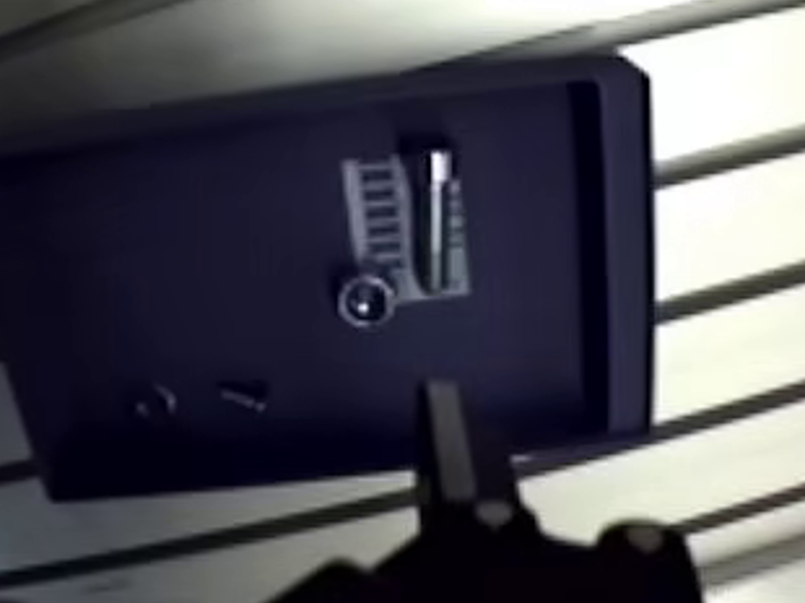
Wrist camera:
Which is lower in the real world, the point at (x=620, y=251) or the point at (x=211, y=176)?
point at (x=211, y=176)
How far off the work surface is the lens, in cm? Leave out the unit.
31
